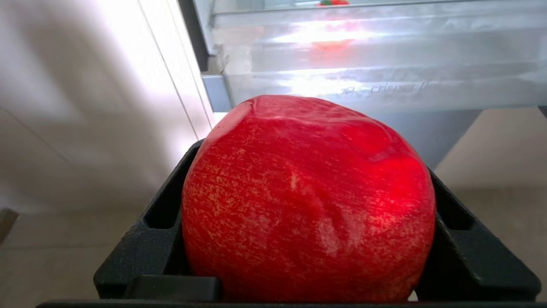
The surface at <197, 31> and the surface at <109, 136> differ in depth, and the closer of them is the surface at <197, 31>.
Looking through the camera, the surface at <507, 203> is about 1164 millimetres away.
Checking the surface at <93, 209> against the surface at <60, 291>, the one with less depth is the surface at <60, 291>.
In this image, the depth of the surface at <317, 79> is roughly 330 millimetres.
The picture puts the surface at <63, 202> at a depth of 1162 millimetres.
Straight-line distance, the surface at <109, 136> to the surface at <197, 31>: 469 millimetres.
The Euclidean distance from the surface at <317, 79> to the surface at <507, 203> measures 1295 millimetres.
